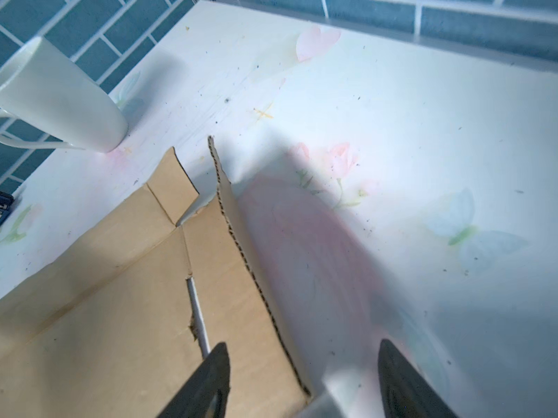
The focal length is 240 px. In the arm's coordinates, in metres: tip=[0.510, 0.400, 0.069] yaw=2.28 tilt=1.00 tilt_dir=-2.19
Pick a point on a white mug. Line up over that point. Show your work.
White mug: pixel (41, 90)
Spot straight below the gripper: (325, 353)
Offset right in the picture ≈ -0.262 m
Offset up in the picture ≈ 0.223 m
Picture right, in the arm's axes = (cos(yaw), sin(yaw)) = (cos(2.28), sin(2.28)) = (-0.651, 0.759)
Picture up, in the arm's axes = (-sin(yaw), cos(yaw)) = (-0.759, -0.651)
Move = offset right × picture right + offset up × picture up = -0.262 × (-0.651, 0.759) + 0.223 × (-0.759, -0.651) = (0.001, -0.344) m
Target = tip + move = (0.510, 0.400) + (0.001, -0.344) = (0.511, 0.056) m
Length of the move = √(0.001² + (-0.344)²) = 0.344 m
Lined up to begin with (within 0.02 m)? 0.344 ≥ 0.02, so no
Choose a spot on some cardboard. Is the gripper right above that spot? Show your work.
Cardboard: pixel (85, 346)
Spot straight below the gripper: (325, 353)
Offset right in the picture ≈ -0.210 m
Offset up in the picture ≈ 0.006 m
Picture right, in the arm's axes = (cos(yaw), sin(yaw)) = (cos(2.28), sin(2.28)) = (-0.651, 0.759)
Picture up, in the arm's axes = (-sin(yaw), cos(yaw)) = (-0.759, -0.651)
Move = offset right × picture right + offset up × picture up = -0.210 × (-0.651, 0.759) + 0.006 × (-0.759, -0.651) = (0.132, -0.163) m
Target = tip + move = (0.510, 0.400) + (0.132, -0.163) = (0.642, 0.237) m
Length of the move = √(0.132² + (-0.163)²) = 0.210 m
Lined up (within 0.02 m)? 0.210 ≥ 0.02, so no
